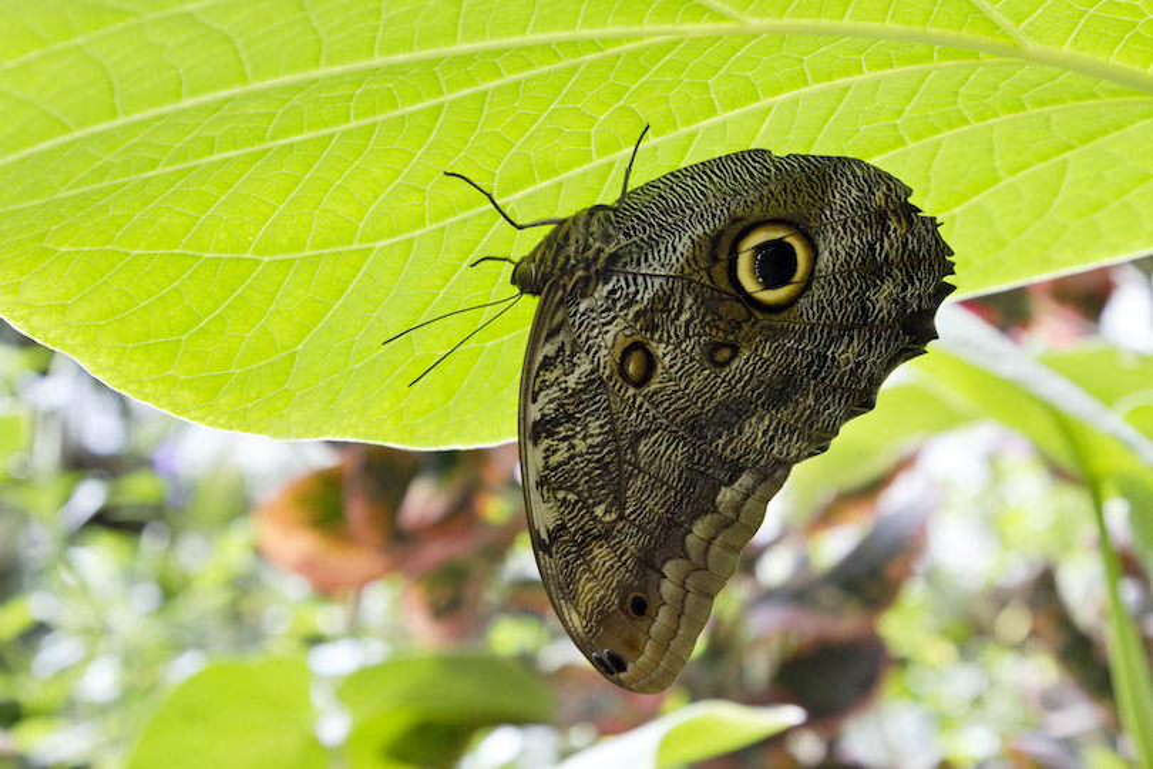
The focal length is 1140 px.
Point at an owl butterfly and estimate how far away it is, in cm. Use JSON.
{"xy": [701, 378], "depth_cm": 19.7}
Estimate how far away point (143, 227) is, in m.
0.186
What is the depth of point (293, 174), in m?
0.185
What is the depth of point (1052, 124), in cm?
19.6
